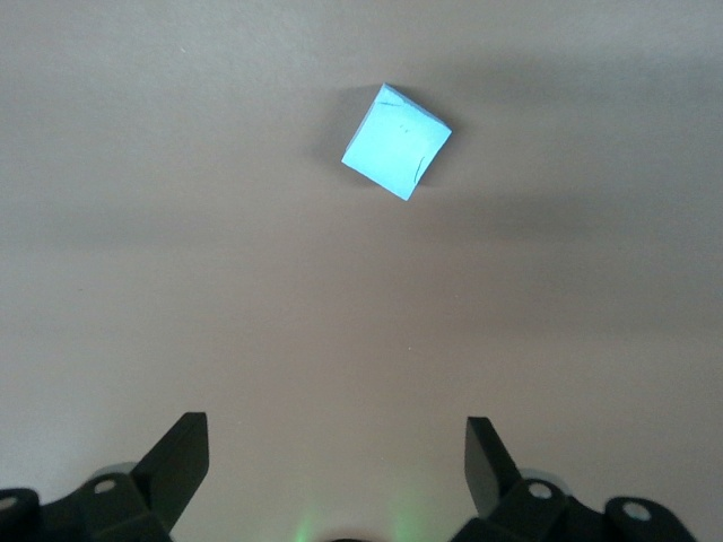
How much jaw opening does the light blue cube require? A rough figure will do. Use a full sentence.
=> The breadth of the light blue cube is about 2 inches.
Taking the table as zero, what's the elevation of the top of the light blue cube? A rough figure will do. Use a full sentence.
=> Measured up from the table, the highest point of the light blue cube is at 2 inches.
